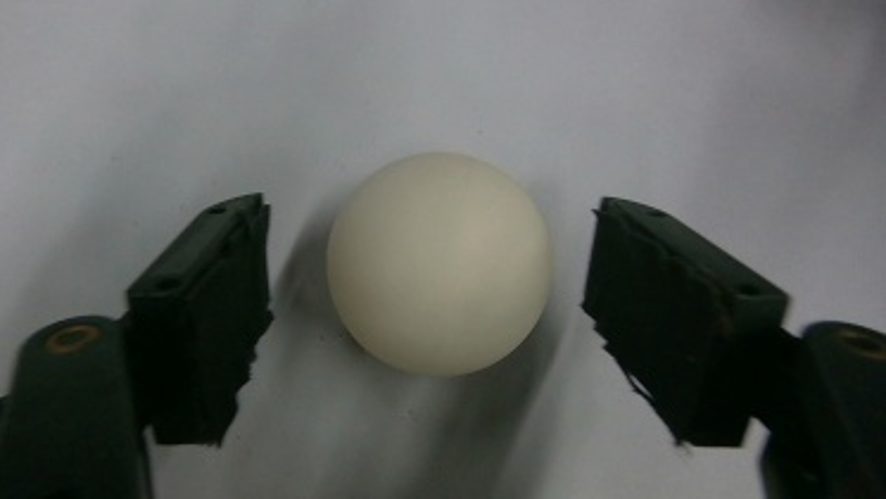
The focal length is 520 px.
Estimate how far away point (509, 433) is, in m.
0.108
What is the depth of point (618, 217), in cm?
8.6
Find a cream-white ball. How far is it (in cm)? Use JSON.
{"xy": [440, 241], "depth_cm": 7.8}
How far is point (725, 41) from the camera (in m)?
0.135
